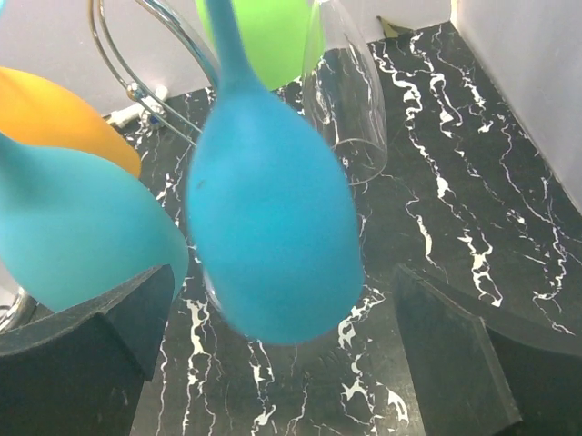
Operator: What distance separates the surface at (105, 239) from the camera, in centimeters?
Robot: 18.0
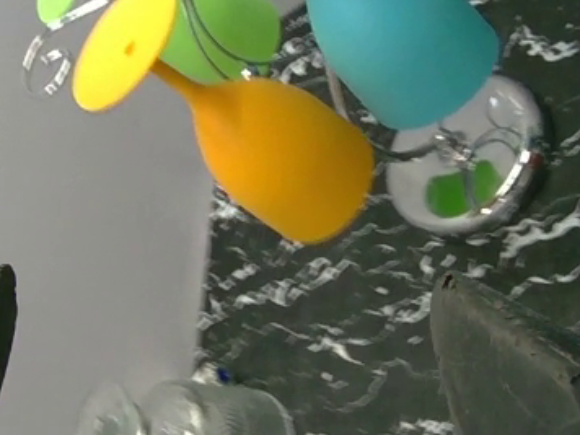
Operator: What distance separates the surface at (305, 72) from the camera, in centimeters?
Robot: 82.1
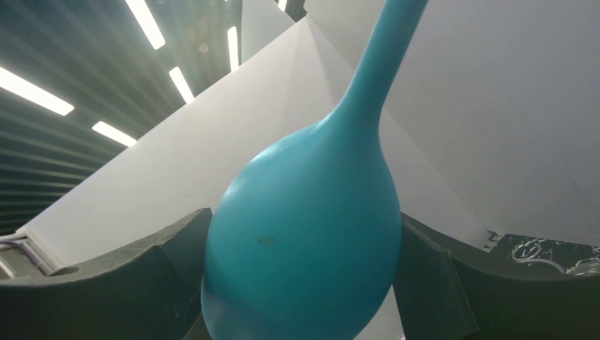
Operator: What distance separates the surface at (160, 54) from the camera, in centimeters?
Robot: 278.3
